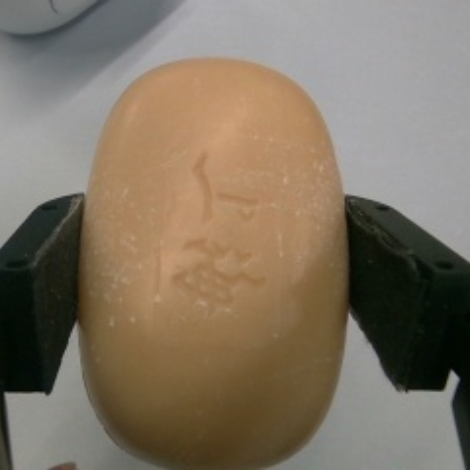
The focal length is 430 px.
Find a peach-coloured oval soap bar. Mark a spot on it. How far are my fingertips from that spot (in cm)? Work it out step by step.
Where the fingertips would meet: at (203, 216), depth ≈ 10.8 cm
Peach-coloured oval soap bar: at (210, 314), depth ≈ 7.5 cm
Ahead = object depth - fingertip depth = 7.5 - 10.8 = -3.3 cm
Right of the fingertips ≈ 0.0 cm
Down from the fingertips ≈ 1.9 cm
Straight-line distance = √(ahead² + right² + down²) = √((-3.3)² + 0.0² + 1.9²) = 3.8 cm
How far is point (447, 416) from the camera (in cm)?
16.7
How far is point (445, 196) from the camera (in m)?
0.199
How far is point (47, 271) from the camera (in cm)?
7.5
